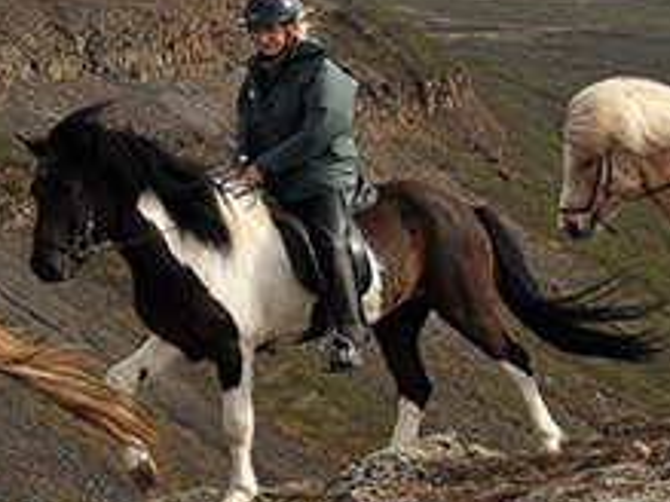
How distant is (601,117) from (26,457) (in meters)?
25.8

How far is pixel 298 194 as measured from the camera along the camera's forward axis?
1595 centimetres

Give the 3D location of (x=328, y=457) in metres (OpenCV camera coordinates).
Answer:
(-0.15, 4.84, 49.48)

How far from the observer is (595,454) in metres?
14.5

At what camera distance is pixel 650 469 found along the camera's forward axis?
13086 millimetres

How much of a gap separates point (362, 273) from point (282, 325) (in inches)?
28.8

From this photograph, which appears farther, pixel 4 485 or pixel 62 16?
pixel 62 16

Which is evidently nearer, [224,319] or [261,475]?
[224,319]

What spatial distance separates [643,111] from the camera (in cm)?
1751

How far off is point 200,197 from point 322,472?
33619 mm

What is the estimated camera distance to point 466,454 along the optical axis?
55.1 feet

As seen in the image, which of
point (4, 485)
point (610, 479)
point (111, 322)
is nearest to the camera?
point (610, 479)

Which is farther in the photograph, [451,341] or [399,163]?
[399,163]

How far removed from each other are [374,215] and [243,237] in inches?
59.6

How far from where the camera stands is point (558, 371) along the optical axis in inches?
2570

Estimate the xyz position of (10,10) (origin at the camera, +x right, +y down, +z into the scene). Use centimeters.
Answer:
(-1015, -753, 6563)

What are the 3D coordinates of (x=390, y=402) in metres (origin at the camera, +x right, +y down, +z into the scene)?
(1.43, 3.94, 55.00)

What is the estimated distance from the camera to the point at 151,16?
72.1 meters

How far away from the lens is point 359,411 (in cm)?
5304

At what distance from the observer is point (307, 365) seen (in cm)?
5557

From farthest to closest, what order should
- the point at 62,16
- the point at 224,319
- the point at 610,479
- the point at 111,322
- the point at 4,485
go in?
the point at 62,16, the point at 111,322, the point at 4,485, the point at 224,319, the point at 610,479

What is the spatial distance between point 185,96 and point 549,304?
5257 centimetres

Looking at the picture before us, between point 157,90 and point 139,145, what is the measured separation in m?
54.9
